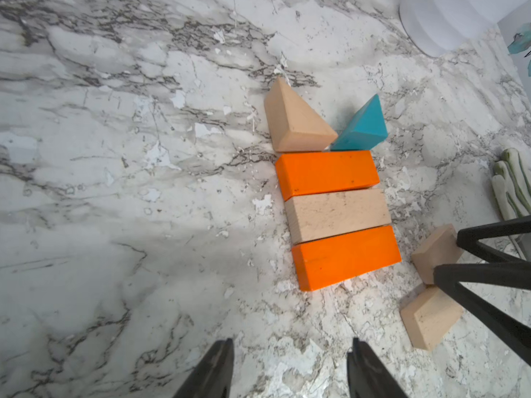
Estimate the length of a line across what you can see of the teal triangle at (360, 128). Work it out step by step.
Physical span ≈ 3.2 cm
Edges: (351, 119), (377, 145)
Span in the image = √((377 - 351)² + (145 - 119)²) = 37 px
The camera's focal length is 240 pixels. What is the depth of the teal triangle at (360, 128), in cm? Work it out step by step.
Distance = focal length · physical span / span in the image = 240 · 3.2 / 37 = 20.8 cm
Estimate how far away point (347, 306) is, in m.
0.177
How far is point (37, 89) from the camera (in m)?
0.126
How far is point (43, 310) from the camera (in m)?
0.107
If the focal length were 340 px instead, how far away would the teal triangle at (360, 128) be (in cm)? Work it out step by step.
Distance = focal length · physical span / span in the image = 340 · 3.2 / 37 = 29.4 cm
